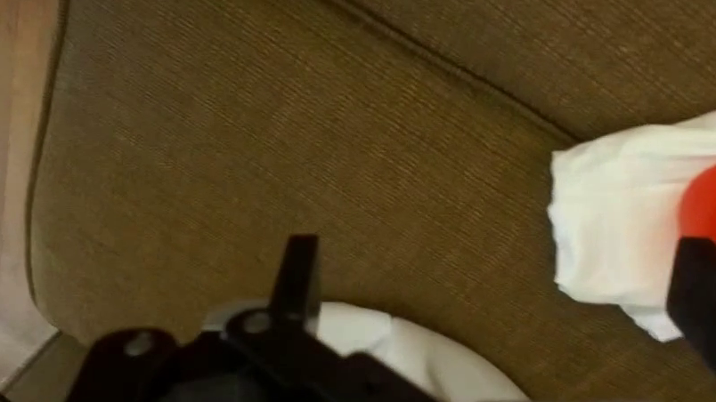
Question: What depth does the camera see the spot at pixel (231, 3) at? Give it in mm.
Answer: 426 mm

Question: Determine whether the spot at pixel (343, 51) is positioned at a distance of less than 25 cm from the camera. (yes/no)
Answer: no

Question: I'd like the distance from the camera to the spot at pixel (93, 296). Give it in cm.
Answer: 67.1 cm

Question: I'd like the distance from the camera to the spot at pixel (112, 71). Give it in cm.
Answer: 49.1 cm

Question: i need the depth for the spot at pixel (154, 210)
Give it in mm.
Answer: 561 mm

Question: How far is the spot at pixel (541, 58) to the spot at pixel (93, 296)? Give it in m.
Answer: 0.508 m

